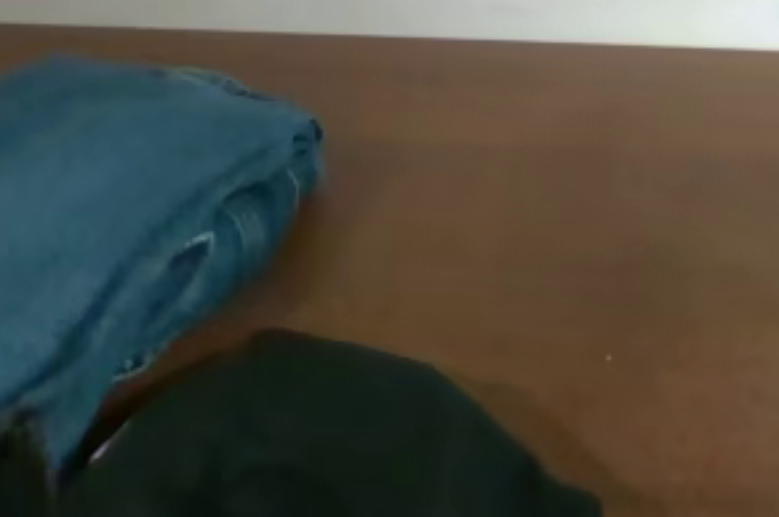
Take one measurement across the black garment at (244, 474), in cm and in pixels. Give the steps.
Actual size ≈ 13.2 cm
Endpoints: (81, 474), (545, 474)
Size in pixels = 545 − 81 = 464 px
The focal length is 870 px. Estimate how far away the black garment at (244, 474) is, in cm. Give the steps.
Depth = focal length × actual size ÷ size in pixels = 870 × 13.2 ÷ 464 = 24.8 cm
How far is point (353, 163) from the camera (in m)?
0.483
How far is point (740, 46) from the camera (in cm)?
61.9
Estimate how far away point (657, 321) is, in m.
0.368
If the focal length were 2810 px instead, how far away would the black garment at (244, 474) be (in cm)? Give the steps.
Depth = focal length × actual size ÷ size in pixels = 2810 × 13.2 ÷ 464 = 79.9 cm
